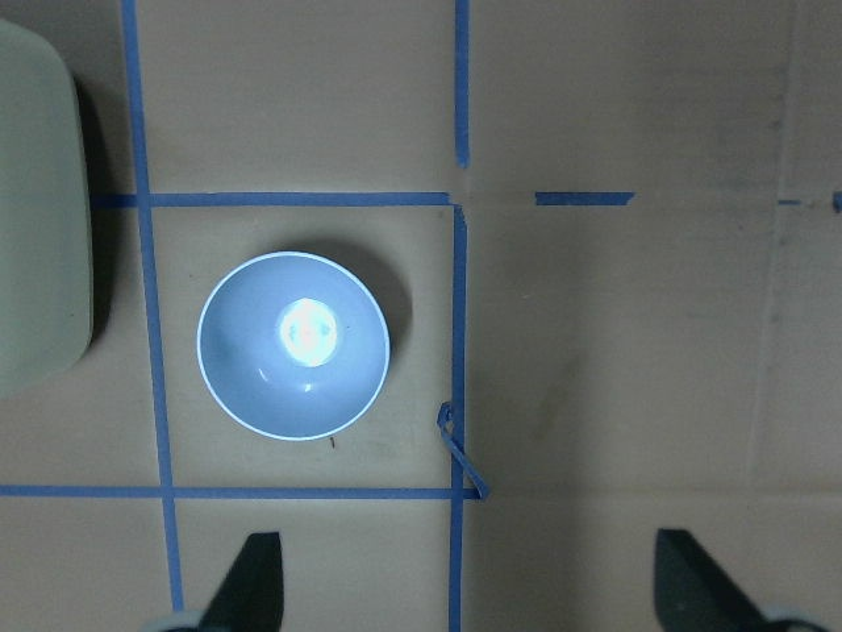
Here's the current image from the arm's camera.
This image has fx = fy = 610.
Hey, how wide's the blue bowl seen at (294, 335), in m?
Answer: 0.134 meters
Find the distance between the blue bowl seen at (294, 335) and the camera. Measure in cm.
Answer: 47.5 centimeters
